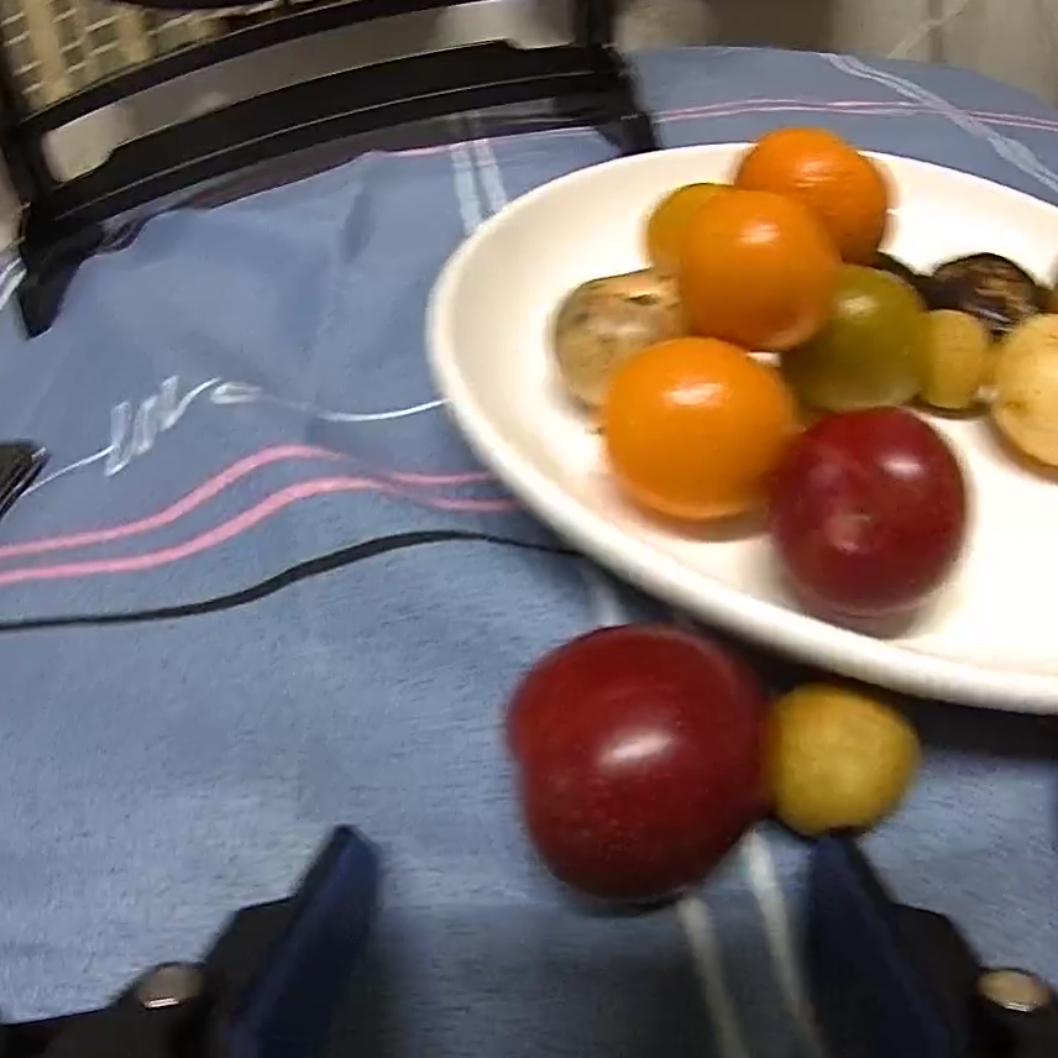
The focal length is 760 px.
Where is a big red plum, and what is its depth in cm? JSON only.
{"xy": [634, 763], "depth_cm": 9.6}
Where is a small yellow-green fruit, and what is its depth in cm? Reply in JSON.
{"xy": [838, 757], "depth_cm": 10.8}
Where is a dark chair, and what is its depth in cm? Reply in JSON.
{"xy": [294, 114], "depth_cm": 32.6}
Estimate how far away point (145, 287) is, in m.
0.282
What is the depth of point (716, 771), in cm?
9.7
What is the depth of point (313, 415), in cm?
19.7
